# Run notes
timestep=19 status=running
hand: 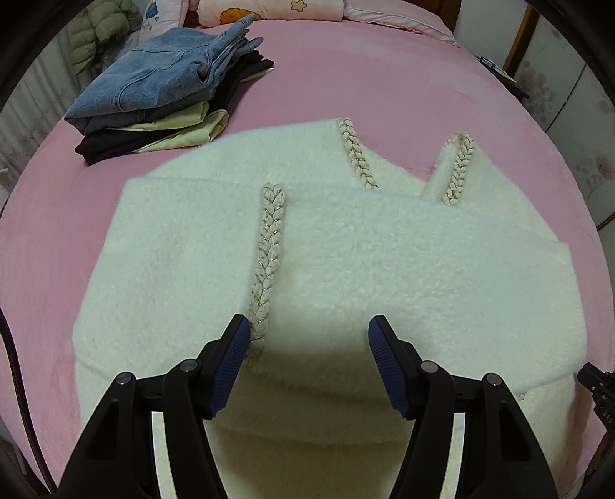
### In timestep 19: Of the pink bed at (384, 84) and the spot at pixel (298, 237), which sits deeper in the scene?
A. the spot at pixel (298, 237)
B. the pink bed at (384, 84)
B

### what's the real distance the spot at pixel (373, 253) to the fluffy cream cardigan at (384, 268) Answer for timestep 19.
12 mm.

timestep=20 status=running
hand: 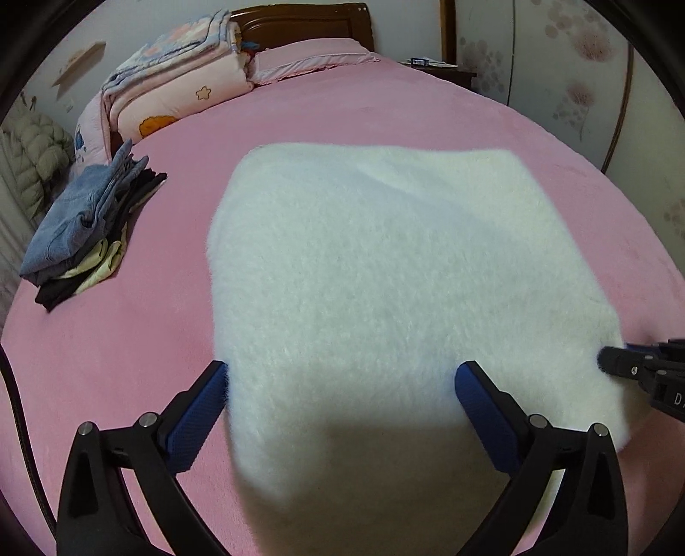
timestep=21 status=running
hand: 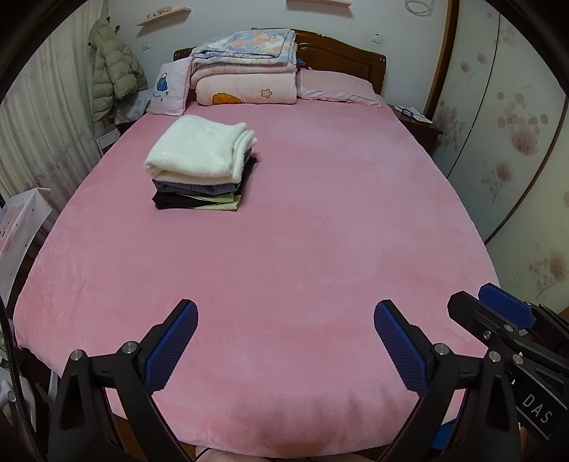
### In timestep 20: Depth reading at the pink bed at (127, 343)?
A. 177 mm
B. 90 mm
A

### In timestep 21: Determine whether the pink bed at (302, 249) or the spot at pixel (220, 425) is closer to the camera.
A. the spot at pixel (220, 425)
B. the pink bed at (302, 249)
A

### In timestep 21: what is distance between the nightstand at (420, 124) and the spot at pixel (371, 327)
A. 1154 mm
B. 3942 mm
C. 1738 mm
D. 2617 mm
C

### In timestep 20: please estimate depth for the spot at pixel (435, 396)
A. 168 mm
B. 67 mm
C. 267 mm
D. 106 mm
D

